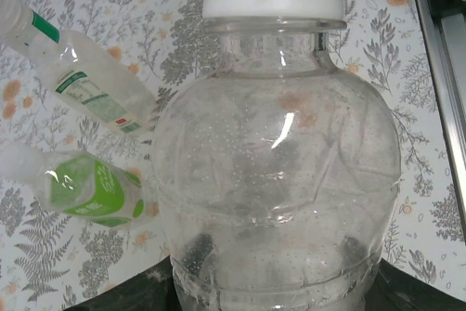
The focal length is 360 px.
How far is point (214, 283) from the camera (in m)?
0.074
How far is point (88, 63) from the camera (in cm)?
37.4
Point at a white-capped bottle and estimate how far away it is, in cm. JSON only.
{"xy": [72, 183], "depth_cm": 33.5}
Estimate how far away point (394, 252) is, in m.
0.337
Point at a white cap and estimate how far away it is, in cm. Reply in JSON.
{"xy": [19, 164], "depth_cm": 30.2}
